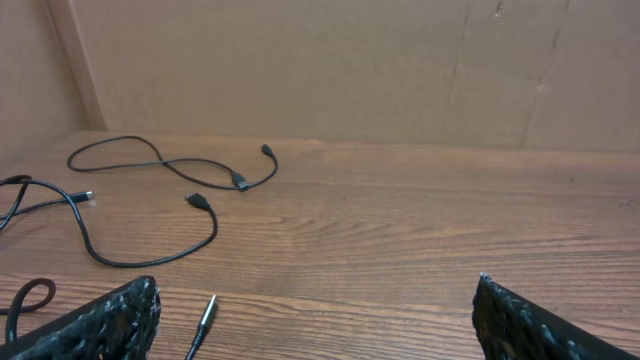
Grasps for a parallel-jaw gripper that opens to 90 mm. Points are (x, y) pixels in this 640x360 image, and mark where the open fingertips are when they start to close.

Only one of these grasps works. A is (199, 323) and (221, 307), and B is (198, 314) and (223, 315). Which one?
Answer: B

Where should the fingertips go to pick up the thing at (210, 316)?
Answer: [[185, 319], [231, 319]]

